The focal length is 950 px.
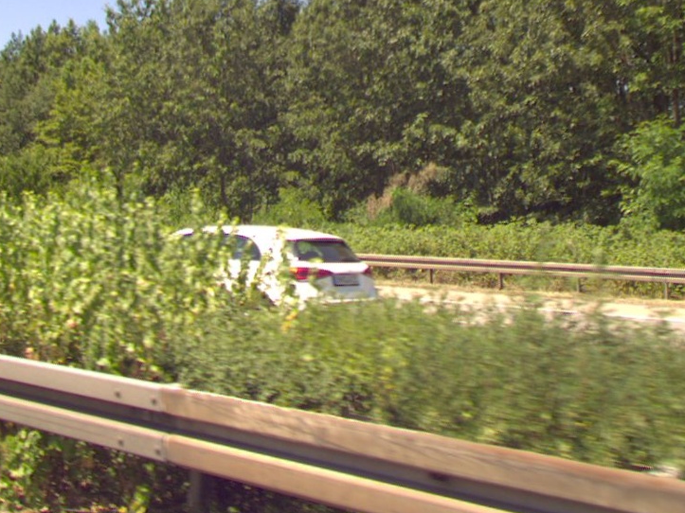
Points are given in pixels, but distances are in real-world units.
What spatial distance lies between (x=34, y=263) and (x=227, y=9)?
124ft

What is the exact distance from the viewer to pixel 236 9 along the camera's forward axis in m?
42.8

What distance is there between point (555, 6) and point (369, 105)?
28.8 feet

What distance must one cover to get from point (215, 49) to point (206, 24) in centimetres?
128

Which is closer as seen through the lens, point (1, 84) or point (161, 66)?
point (161, 66)

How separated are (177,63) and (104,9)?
256 inches

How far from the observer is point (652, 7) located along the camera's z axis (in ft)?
97.3

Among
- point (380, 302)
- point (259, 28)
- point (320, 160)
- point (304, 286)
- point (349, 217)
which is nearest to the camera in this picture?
point (304, 286)

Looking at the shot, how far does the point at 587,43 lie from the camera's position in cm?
2895

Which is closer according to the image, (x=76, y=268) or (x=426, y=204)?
(x=76, y=268)

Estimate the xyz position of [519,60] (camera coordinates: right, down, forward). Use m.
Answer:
(6.53, -7.18, 35.71)

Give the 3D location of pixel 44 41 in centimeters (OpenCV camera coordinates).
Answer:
(-2225, -1553, 6765)

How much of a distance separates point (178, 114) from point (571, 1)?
1821 cm

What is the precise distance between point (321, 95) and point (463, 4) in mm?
10436

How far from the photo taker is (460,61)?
34720 millimetres

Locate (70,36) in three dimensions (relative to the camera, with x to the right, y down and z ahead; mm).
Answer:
(-19548, -15372, 65504)

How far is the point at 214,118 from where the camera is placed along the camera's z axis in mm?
39763

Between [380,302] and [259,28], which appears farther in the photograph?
[259,28]

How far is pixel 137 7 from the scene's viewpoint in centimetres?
4424

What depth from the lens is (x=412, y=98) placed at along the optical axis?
3671 centimetres

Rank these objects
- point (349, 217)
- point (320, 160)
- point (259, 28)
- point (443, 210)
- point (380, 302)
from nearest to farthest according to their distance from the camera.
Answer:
point (380, 302) → point (443, 210) → point (349, 217) → point (320, 160) → point (259, 28)

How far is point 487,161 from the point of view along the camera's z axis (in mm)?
38161

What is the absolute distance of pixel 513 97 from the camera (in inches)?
1356
